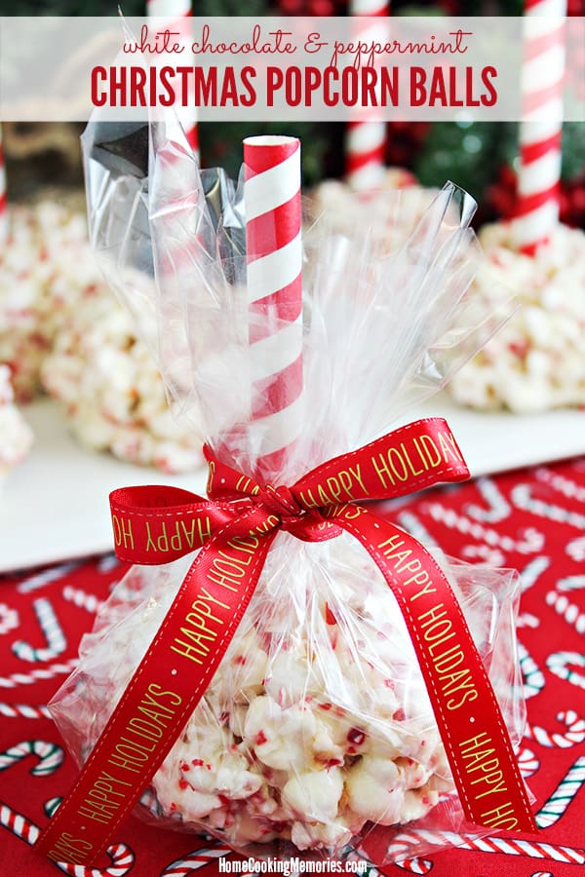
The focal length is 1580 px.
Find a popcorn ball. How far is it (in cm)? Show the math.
Pixel: (116, 390)
Edges: (65, 318), (173, 472)
Size in the image = √((173 - 65)² + (472 - 318)²) = 188 px
Physical size ≈ 6.9 cm
Distance = focal length × physical size / size in the image = 1580 × 6.9 / 188 = 58.0 cm
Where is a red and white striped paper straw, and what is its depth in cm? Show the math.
Pixel: (273, 291)
Edges: (273, 136), (276, 470)
Size in the image = √((276 - 273)² + (470 - 136)²) = 334 px
Physical size ≈ 8.2 cm
Distance = focal length × physical size / size in the image = 1580 × 8.2 / 334 = 38.8 cm
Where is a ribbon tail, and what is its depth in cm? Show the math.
Pixel: (161, 694)
Edges: (64, 860), (260, 515)
Size in the image = √((260 - 64)² + (860 - 515)²) = 397 px
Physical size ≈ 9.6 cm
Distance = focal length × physical size / size in the image = 1580 × 9.6 / 397 = 38.2 cm
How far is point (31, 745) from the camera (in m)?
0.43
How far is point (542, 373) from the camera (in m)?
0.62
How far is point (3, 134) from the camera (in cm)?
70.0
